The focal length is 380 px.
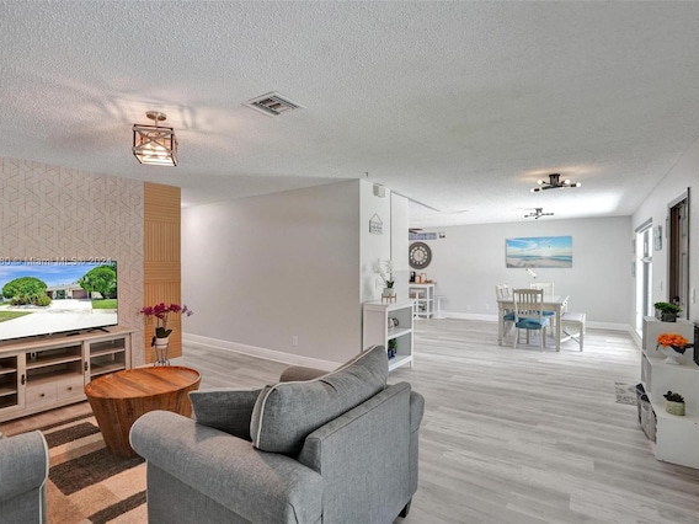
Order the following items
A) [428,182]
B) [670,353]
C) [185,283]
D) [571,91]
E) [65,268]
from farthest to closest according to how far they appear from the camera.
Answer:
1. [185,283]
2. [428,182]
3. [65,268]
4. [670,353]
5. [571,91]

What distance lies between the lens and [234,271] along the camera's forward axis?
6.01 metres

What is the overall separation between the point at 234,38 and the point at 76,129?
6.41 ft

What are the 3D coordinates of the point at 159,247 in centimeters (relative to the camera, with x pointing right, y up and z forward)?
(-247, 19, 493)

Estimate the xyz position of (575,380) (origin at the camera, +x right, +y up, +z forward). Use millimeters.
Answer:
(2703, -1420, 4563)

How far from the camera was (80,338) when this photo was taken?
3733mm

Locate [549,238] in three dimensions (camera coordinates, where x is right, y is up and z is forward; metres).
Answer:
(4.63, 0.56, 8.83)

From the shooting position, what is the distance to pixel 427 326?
8435 millimetres

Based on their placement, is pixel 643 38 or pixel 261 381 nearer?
pixel 643 38

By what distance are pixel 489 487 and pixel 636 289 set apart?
21.9ft

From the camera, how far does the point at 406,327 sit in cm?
522

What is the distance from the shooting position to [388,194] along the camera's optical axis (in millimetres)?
5357

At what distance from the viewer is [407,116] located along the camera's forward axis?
2.70 metres

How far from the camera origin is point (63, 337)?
3.71 meters

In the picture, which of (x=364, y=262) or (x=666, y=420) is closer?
(x=666, y=420)

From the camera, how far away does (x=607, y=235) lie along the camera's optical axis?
8.20 meters

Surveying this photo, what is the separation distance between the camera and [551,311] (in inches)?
269

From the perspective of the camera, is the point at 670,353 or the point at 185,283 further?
the point at 185,283

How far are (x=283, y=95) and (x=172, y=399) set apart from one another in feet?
7.33

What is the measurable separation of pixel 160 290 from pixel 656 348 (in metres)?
5.37

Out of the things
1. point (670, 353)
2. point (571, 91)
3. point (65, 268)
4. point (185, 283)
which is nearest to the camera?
point (571, 91)

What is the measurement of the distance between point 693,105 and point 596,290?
6.84 m

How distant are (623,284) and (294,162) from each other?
25.4ft
